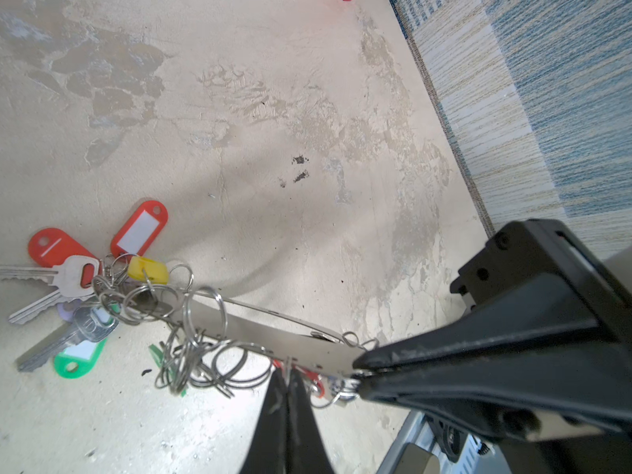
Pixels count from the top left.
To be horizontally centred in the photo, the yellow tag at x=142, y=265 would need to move right.
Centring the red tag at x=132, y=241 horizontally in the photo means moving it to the right.
